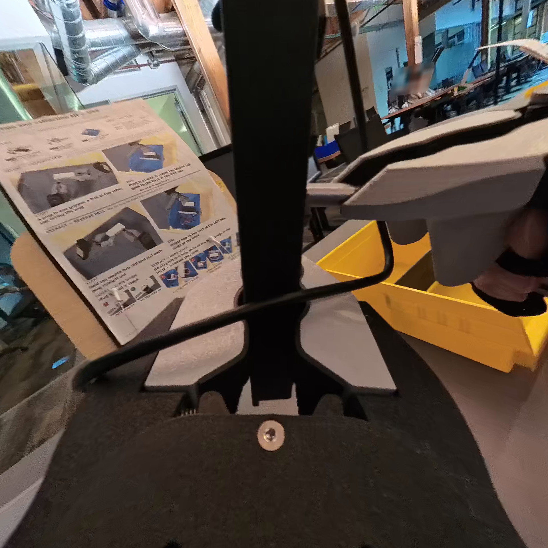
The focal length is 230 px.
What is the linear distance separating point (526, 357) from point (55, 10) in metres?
3.386

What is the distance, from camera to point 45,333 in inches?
144.37

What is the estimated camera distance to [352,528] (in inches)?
1.50

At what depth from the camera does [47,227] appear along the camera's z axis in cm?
33.2

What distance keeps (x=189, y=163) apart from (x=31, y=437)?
2347mm

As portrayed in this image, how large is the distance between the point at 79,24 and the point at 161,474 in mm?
3313

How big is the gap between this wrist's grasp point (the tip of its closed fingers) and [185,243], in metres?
0.314

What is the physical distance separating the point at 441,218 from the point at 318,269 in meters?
0.053

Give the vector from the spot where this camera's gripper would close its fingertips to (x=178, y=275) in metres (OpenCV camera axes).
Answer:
(-0.164, 0.011, 0.253)

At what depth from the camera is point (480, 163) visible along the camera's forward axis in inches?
2.77

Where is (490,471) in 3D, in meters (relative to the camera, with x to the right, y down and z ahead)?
(0.194, 0.177, 0.206)

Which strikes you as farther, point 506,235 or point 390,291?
point 390,291

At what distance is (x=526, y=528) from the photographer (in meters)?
0.175

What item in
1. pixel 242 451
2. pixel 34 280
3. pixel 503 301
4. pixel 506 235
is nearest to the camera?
pixel 242 451

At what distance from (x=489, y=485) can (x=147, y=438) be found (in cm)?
7.0

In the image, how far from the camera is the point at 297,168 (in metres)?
0.063

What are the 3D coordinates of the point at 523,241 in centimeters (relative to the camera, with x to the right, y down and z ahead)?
(9.0, -1.2, 8.3)

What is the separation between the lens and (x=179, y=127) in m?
3.898

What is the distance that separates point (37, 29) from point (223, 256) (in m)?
2.804

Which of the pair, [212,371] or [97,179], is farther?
[97,179]

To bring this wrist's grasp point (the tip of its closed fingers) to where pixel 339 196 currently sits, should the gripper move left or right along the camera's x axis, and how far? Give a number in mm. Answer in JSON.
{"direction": "right", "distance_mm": 28}

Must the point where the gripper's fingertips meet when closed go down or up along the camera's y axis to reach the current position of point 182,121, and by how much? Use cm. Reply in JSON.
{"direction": "up", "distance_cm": 247.7}

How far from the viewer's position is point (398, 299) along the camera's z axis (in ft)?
1.046

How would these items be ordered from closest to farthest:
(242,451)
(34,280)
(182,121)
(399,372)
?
(242,451) → (399,372) → (34,280) → (182,121)

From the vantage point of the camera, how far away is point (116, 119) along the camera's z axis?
1.469 ft

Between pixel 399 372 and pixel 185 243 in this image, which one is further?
pixel 185 243

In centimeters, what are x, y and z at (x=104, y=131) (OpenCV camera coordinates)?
(-31.3, -26.3, 42.4)
